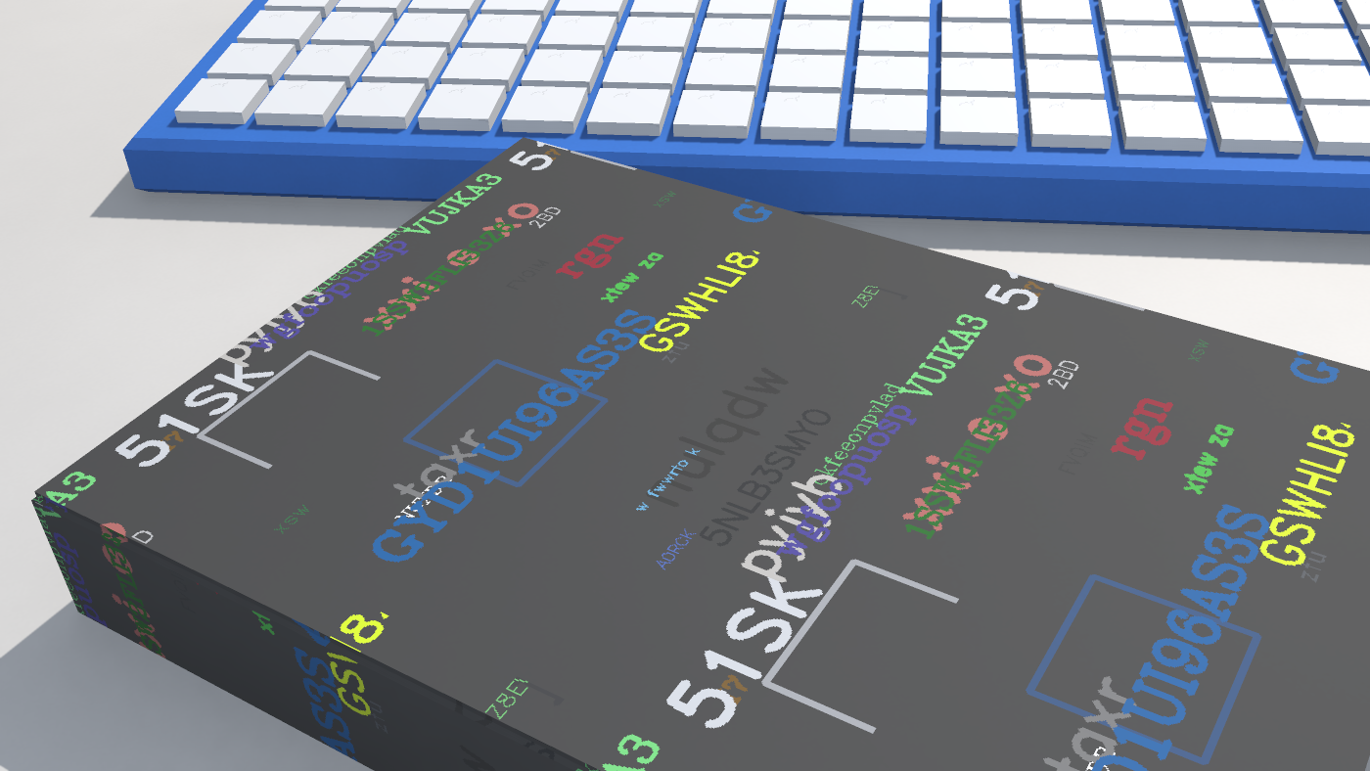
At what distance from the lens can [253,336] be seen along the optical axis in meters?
0.25

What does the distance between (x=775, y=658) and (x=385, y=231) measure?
0.17 meters

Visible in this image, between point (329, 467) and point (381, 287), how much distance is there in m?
0.05

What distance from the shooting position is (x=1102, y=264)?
0.997 feet

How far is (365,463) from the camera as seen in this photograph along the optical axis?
226 millimetres

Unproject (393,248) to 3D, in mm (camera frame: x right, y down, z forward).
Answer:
(-53, -25, 274)

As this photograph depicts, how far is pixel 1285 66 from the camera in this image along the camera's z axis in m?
0.34

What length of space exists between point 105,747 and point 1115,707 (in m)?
0.14

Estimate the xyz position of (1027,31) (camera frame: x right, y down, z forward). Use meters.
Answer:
(0.080, -0.083, 0.351)

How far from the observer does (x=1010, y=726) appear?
0.18 m

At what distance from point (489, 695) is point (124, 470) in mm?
76

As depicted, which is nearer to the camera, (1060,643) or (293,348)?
(1060,643)

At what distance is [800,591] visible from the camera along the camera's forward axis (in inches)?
7.92

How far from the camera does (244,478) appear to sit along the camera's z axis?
0.23 m

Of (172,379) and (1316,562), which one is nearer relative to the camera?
(1316,562)

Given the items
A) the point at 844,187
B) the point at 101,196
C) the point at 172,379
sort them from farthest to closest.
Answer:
the point at 101,196
the point at 844,187
the point at 172,379

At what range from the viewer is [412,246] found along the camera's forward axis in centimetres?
27.4

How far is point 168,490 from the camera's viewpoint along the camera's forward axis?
0.22m

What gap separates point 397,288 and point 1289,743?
16.0 cm

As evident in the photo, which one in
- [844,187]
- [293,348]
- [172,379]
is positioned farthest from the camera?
[844,187]

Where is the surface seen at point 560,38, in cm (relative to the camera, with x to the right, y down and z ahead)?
(-3.0, -8.3, 36.0)

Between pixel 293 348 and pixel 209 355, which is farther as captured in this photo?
pixel 209 355
